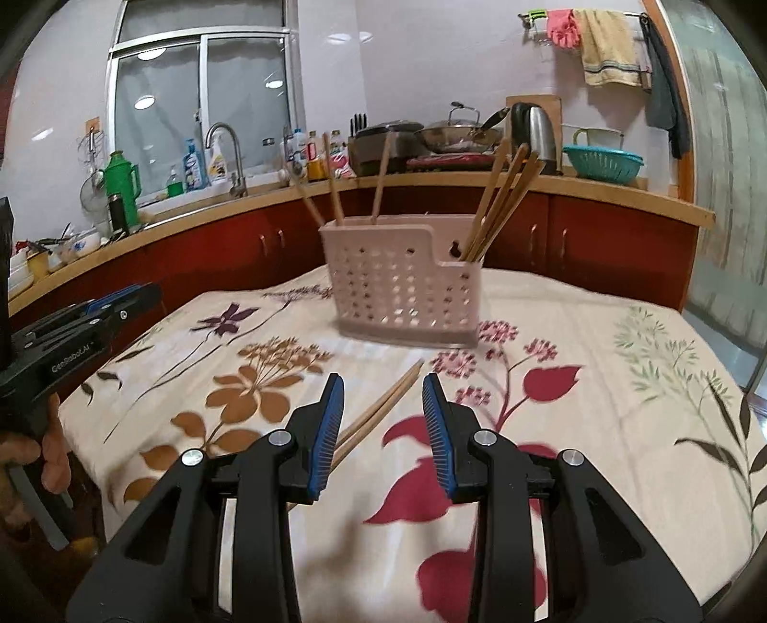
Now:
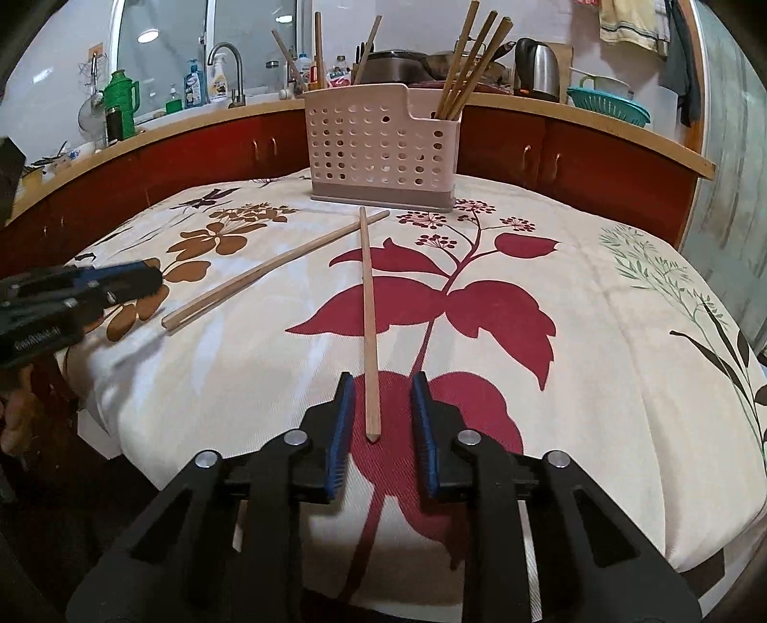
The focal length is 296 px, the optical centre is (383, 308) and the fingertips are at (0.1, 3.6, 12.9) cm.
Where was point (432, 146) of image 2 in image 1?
[459, 289]
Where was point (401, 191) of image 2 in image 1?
[430, 332]
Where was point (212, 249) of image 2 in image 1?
[256, 412]
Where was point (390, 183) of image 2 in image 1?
[419, 325]
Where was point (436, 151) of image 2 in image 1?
[464, 294]
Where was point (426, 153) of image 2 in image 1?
[454, 296]
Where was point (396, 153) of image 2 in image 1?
[424, 297]
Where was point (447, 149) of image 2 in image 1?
[473, 290]
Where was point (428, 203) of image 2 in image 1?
[456, 341]
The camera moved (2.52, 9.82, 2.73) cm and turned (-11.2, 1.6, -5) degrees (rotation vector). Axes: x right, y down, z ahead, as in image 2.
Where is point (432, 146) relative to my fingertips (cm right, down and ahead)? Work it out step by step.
Match in image 1: (459, 289)
Lens distortion: too large to triangulate
Estimated depth ≈ 27.5 cm
Right of the camera ≈ 5.1 cm
Down from the camera ≈ -17.1 cm
From the fingertips = (right, down, depth) - fingertips = (5.1, -17.1, 27.5) - (0.1, 3.6, 12.9) = (5.0, -20.7, 14.6) cm
Is that point where the fingertips would close? no
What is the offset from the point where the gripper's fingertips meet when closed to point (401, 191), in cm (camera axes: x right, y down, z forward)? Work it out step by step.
Match in image 1: (430, 332)
Lens distortion: too large to triangulate
Estimated depth ≈ 31.8 cm
Right of the camera ≈ 2.0 cm
Down from the camera ≈ -13.3 cm
From the fingertips = (right, down, depth) - fingertips = (2.0, -13.3, 31.8) - (0.1, 3.6, 12.9) = (1.9, -16.9, 18.9) cm
Is that point where the fingertips would close? no
